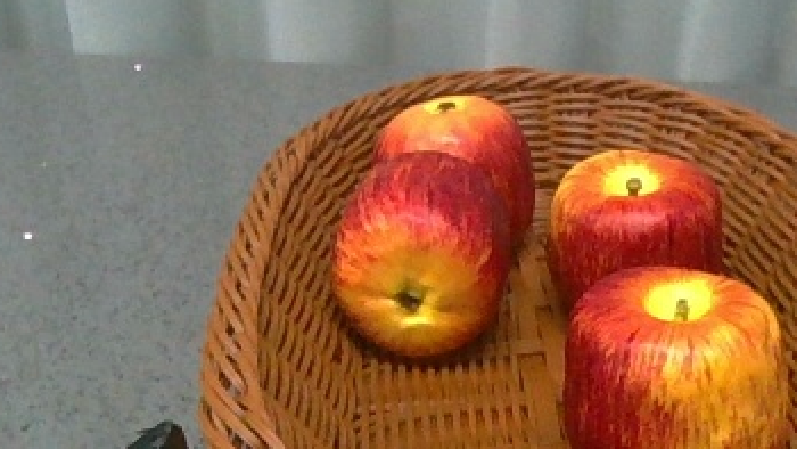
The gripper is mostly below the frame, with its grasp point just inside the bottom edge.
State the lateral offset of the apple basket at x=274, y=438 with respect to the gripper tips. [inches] 2.3 inches to the left
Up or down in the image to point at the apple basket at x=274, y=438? down
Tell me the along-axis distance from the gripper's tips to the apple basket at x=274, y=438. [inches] about 3.6 inches
